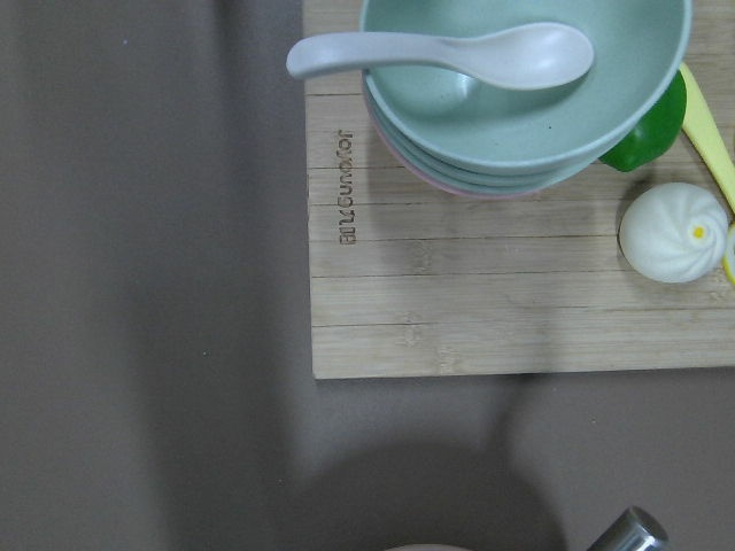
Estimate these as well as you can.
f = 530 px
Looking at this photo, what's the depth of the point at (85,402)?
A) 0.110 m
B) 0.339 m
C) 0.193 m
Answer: B) 0.339 m
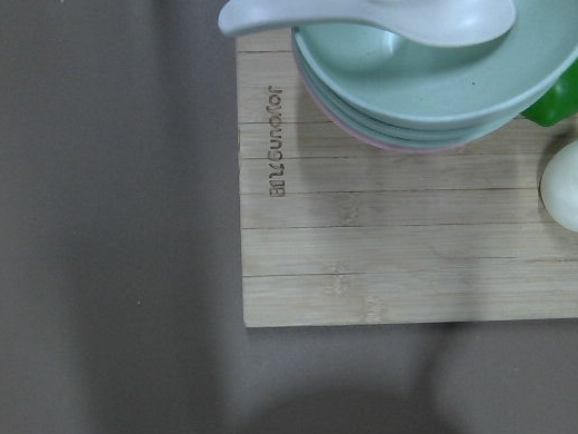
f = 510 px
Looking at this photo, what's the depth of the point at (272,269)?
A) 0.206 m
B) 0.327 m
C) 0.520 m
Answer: B) 0.327 m
